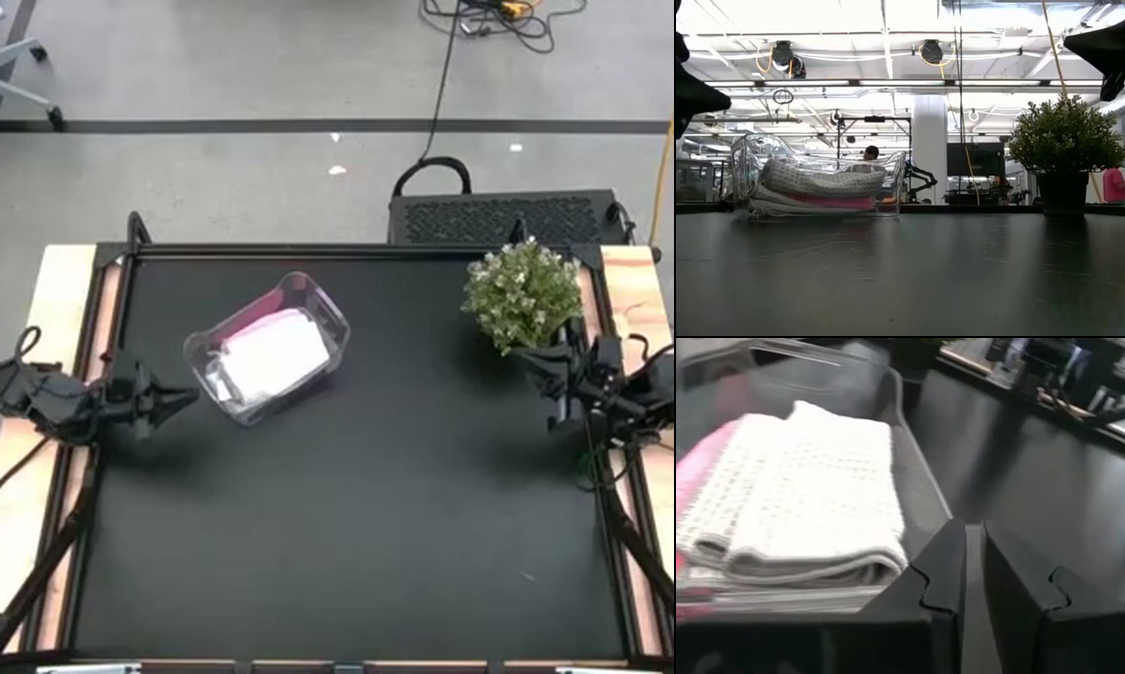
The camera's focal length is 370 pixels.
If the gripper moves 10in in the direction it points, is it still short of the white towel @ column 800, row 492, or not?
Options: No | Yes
No
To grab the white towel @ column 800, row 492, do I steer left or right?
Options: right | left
left
